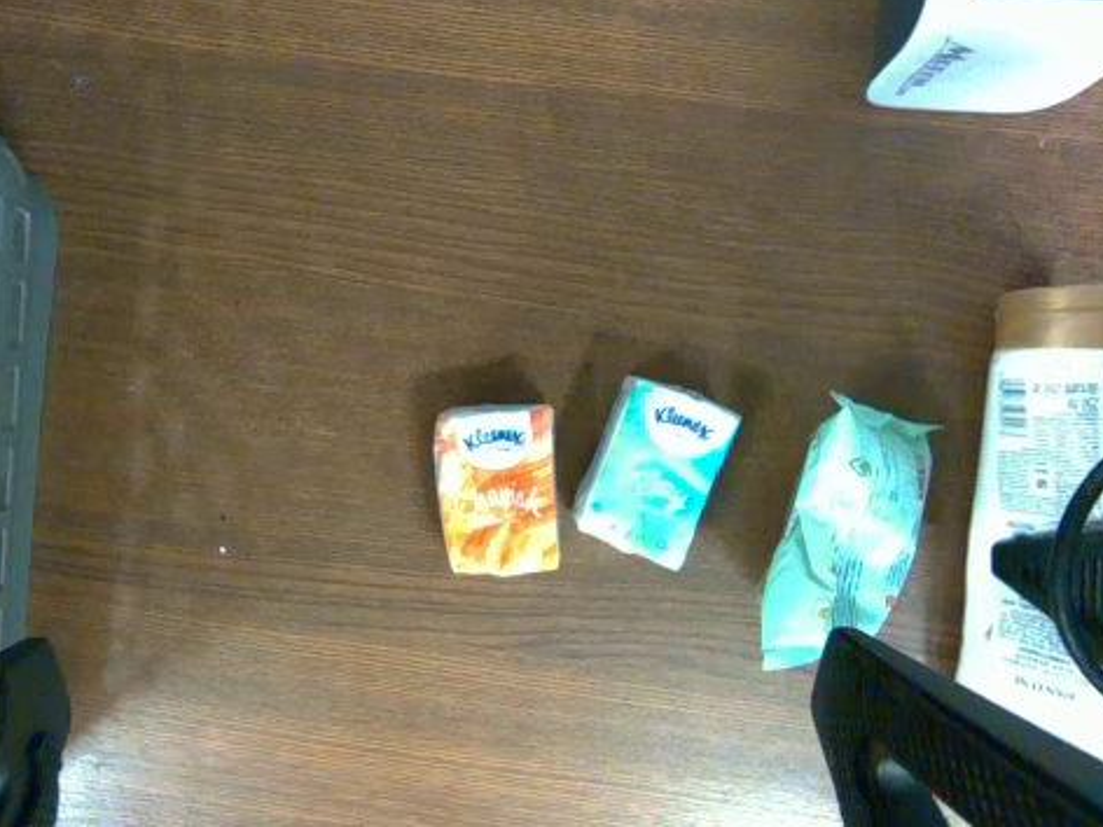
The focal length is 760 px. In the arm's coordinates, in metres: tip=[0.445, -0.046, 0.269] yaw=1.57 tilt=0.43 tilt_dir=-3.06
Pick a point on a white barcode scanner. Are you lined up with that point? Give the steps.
White barcode scanner: at (987, 47)
Spot straight below the gripper: (466, 469)
Error right in the image ~ 0.209 m
Error up in the image ~ 0.175 m
Image right, in the arm's axes = (cos(yaw), sin(yaw)) = (cos(1.57), sin(1.57)) = (0.001, 1.000)
Image up, in the arm's axes = (-sin(yaw), cos(yaw)) = (-1.000, 0.001)
Move = error right * image right + error up * image up = 0.209 * (0.001, 1.000) + 0.175 * (-1.000, 0.001) = (-0.175, 0.209) m
New position = tip + move = (0.445, -0.046) + (-0.175, 0.209) = (0.270, 0.163) m
Length of the move = sqrt((-0.175)**2 + 0.209**2) = 0.273 m
Lined up (within 0.02 m)? 0.273 >= 0.02, so no
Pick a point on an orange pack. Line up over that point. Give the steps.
Orange pack: at (494, 440)
Spot straight below the gripper: (466, 469)
Error right in the image ~ 0.013 m
Error up in the image ~ 0.014 m
Image right, in the arm's axes = (cos(yaw), sin(yaw)) = (cos(1.57), sin(1.57)) = (0.001, 1.000)
Image up, in the arm's axes = (-sin(yaw), cos(yaw)) = (-1.000, 0.001)
Move = error right * image right + error up * image up = 0.013 * (0.001, 1.000) + 0.014 * (-1.000, 0.001) = (-0.014, 0.013) m
New position = tip + move = (0.445, -0.046) + (-0.014, 0.013) = (0.431, -0.033) m
Length of the move = sqrt((-0.014)**2 + 0.013**2) = 0.019 m
Lined up already (within 0.02 m)? 0.019 < 0.02, so yes
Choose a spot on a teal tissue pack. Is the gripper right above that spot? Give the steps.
Teal tissue pack: at (669, 431)
Spot straight below the gripper: (466, 469)
Error right in the image ~ 0.091 m
Error up in the image ~ 0.019 m
Image right, in the arm's axes = (cos(yaw), sin(yaw)) = (cos(1.57), sin(1.57)) = (0.001, 1.000)
Image up, in the arm's axes = (-sin(yaw), cos(yaw)) = (-1.000, 0.001)
Move = error right * image right + error up * image up = 0.091 * (0.001, 1.000) + 0.019 * (-1.000, 0.001) = (-0.019, 0.091) m
New position = tip + move = (0.445, -0.046) + (-0.019, 0.091) = (0.426, 0.045) m
Length of the move = sqrt((-0.019)**2 + 0.091**2) = 0.093 m
Lined up (within 0.02 m)? 0.093 >= 0.02, so no
